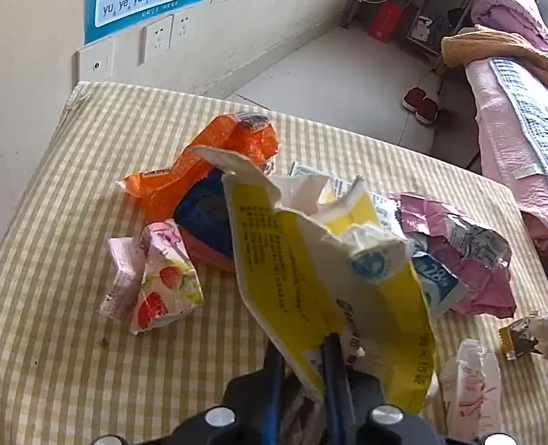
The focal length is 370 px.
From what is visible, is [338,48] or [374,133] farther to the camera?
[338,48]

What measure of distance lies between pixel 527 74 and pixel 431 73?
1113 millimetres

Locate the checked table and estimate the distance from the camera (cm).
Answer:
(68,357), 18.8 cm

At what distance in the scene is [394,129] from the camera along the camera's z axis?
1389mm

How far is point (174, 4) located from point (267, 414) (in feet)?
2.674

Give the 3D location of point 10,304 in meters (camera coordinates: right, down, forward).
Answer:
(-0.176, 0.049, 0.194)

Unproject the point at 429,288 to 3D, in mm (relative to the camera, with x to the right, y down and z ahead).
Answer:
(101, 42, 222)

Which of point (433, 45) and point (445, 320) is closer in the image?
point (445, 320)

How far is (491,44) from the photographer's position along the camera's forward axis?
110.8 cm

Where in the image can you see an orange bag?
(194,165)

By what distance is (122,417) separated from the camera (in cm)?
17.5

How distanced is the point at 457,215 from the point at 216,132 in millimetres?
191

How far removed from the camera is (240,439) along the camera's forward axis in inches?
2.69

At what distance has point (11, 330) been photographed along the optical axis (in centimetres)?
18.5

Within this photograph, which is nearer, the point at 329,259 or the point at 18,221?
the point at 329,259

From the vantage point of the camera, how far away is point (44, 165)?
275 mm

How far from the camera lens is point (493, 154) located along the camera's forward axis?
637mm

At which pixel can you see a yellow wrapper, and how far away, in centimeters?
[338, 285], 9.5 centimeters

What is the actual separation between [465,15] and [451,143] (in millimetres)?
1291

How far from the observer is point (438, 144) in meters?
1.260

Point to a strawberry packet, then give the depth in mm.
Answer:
(158, 285), 197 mm
